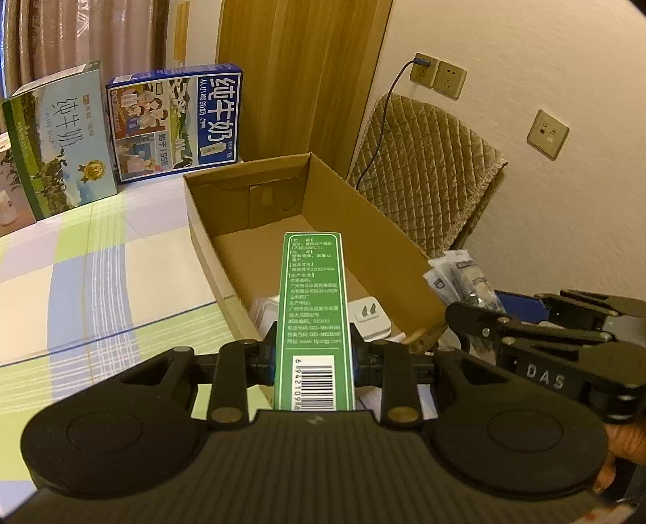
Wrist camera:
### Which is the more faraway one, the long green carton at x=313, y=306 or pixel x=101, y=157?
Pixel x=101, y=157.

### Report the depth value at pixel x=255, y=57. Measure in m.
0.602 meters.

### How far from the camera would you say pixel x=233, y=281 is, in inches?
17.0 inches.

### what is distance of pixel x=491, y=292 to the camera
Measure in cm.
18.7 centimeters.

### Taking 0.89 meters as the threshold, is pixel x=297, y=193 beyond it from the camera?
No.

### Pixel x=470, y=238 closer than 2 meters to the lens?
Yes.

